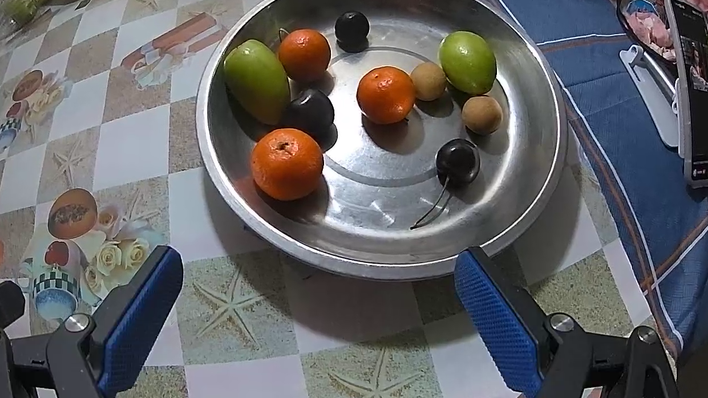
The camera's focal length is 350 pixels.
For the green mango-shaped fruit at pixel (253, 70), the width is 5.1 centimetres.
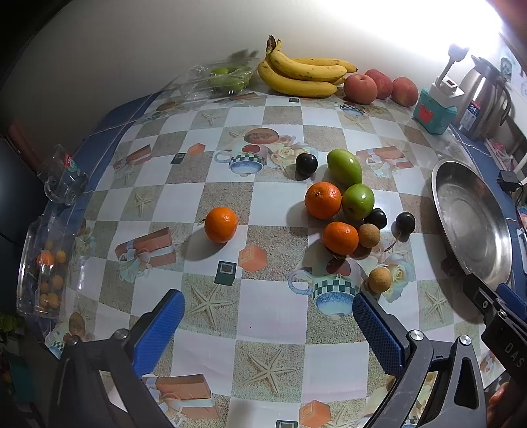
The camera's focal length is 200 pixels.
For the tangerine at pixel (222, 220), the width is 3.3 centimetres.
